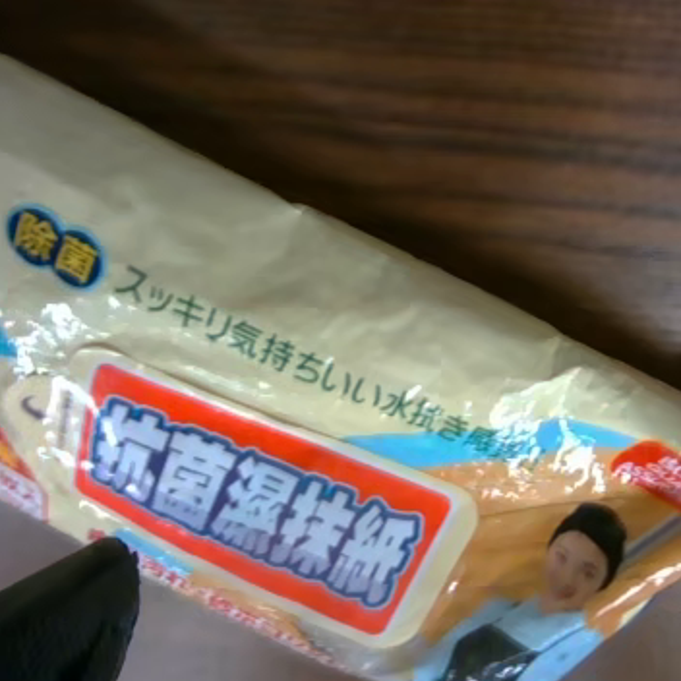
Please check if the fingers are aligned to the packet at (206, 378) within 1.3 inches. Answer yes or no.
No
How much more must the gripper move forward for its fingers to be level with the packet at (206, 378)? In inches, please.
1.8
